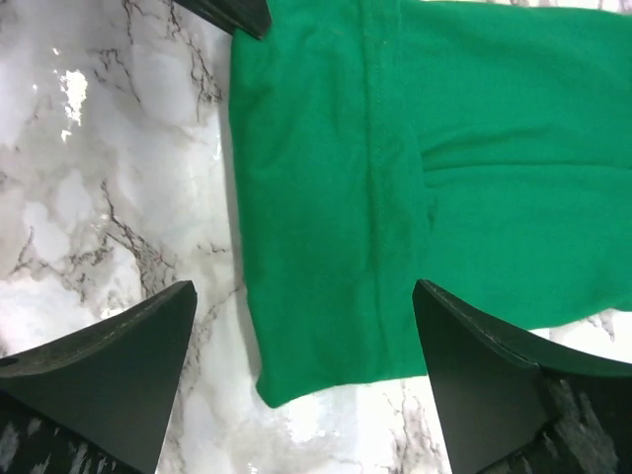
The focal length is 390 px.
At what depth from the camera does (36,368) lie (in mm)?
71

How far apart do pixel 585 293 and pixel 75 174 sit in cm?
28.9

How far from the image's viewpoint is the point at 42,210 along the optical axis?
17.1 cm

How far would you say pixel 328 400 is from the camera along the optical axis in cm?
20.3

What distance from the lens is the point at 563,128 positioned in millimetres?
239

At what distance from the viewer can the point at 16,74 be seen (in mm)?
169

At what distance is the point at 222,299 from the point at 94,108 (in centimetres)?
10.7

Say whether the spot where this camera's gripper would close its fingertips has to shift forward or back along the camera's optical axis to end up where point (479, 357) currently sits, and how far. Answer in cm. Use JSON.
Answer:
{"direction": "back", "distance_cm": 5.9}

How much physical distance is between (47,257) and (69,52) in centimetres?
9.3

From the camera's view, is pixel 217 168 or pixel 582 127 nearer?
pixel 217 168

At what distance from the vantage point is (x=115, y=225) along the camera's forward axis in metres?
0.178

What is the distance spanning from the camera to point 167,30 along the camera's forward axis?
186 millimetres

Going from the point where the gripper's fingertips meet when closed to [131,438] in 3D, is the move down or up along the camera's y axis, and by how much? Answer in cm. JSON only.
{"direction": "down", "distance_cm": 3.2}

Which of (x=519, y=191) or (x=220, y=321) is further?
(x=519, y=191)

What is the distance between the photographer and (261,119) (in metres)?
0.180

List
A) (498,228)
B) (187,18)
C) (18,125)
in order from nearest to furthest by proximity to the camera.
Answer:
1. (18,125)
2. (187,18)
3. (498,228)

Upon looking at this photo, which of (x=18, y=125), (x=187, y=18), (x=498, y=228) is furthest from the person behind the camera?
(x=498, y=228)

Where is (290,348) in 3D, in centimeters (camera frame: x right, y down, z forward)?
(-1.3, 5.3, 18.7)

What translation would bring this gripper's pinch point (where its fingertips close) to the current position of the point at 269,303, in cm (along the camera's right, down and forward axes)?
(-1.7, 1.1, 3.5)

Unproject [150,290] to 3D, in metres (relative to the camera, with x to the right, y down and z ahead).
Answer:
(-0.079, 0.024, 0.182)

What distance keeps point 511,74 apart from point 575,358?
208mm

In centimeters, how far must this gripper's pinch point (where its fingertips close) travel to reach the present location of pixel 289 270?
3.7

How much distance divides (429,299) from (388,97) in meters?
0.110

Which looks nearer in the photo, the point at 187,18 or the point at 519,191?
the point at 187,18

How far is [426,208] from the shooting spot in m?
0.201

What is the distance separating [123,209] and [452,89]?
186mm

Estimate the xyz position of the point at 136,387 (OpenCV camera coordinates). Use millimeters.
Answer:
(-48, 39, 102)
